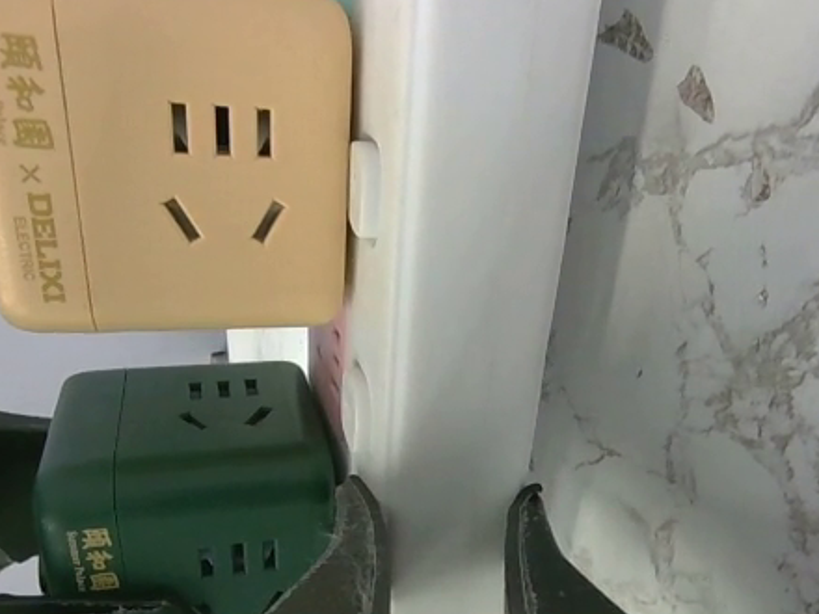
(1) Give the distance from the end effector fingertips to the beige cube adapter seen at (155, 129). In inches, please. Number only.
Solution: 3.4
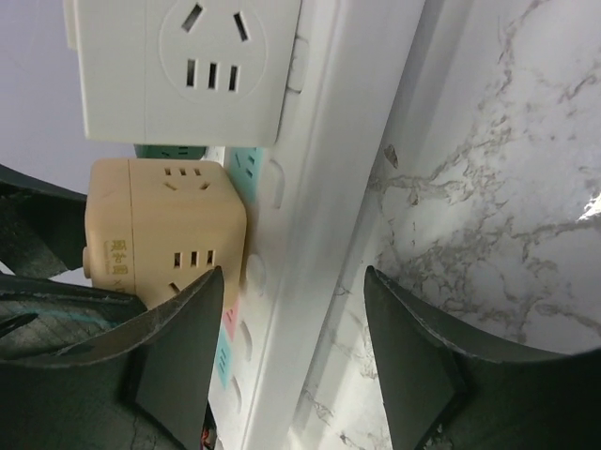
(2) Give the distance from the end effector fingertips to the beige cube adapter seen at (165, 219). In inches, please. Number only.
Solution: 2.1
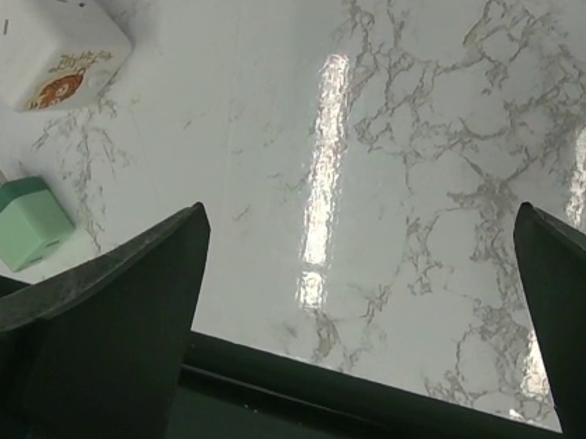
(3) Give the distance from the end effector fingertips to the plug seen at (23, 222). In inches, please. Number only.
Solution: 10.7
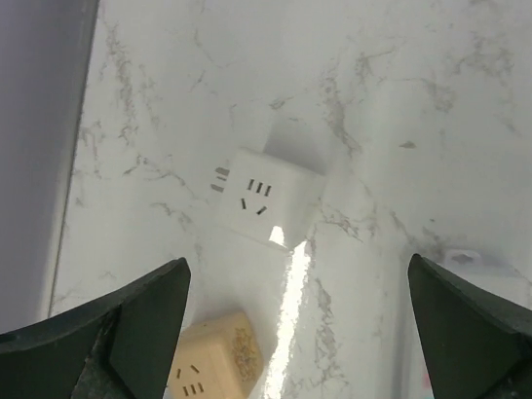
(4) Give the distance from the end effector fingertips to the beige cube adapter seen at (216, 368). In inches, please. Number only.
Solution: 6.6
